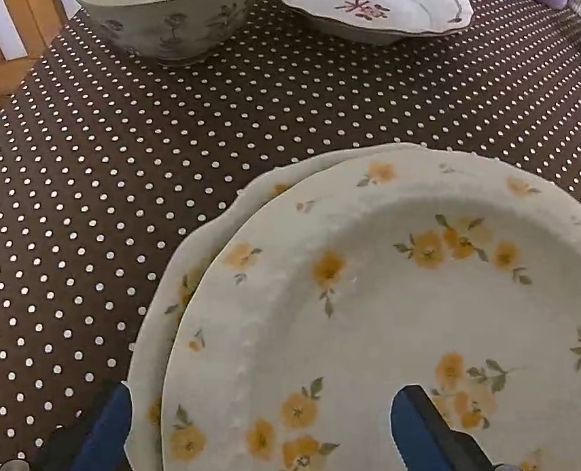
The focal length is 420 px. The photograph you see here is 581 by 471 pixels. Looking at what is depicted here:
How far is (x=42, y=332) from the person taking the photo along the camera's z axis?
16.3 centimetres

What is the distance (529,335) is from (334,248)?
0.296ft

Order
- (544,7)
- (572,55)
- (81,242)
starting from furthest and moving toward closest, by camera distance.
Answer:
(544,7) > (572,55) > (81,242)

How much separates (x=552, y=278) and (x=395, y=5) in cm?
28.0

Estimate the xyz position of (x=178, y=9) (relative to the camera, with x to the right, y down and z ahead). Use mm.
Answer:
(-58, -126, 200)

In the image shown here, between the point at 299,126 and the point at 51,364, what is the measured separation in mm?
180

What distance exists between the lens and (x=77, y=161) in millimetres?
219

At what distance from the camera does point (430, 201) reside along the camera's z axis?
15.8cm

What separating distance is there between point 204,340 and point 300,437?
1.82 inches

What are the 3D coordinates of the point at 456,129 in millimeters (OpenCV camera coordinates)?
(104, -68, 243)

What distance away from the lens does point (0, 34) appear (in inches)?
21.74

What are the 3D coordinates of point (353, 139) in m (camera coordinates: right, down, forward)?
(0.036, -0.055, 0.232)

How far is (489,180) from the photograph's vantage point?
0.530ft

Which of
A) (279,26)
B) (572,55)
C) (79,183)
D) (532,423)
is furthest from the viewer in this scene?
(572,55)

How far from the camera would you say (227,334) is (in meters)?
0.129

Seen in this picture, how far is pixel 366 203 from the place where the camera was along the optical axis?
0.505ft

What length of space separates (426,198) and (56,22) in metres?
0.661

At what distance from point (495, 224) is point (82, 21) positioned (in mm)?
373

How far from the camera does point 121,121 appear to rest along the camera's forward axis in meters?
0.237

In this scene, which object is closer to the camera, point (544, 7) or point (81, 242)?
point (81, 242)

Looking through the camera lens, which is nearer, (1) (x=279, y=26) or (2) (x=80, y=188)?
(2) (x=80, y=188)

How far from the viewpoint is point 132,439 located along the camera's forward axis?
11.1cm

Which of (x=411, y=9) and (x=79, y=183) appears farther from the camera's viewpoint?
(x=411, y=9)
